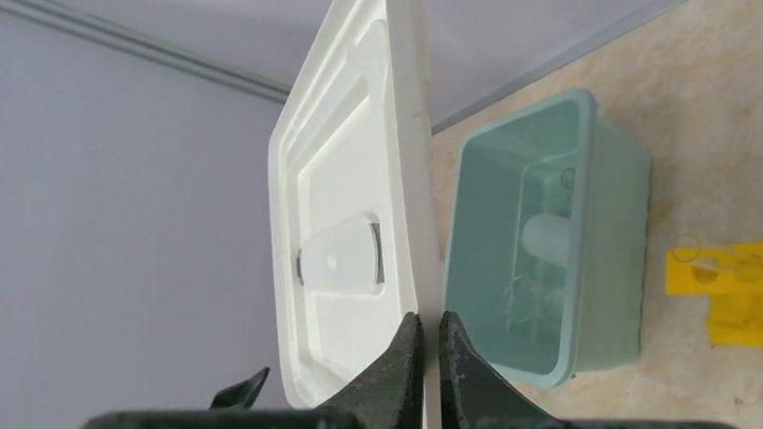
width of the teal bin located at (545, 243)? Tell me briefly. I'd estimate 226mm.
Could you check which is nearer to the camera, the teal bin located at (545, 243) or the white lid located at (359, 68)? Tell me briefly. It's the white lid.
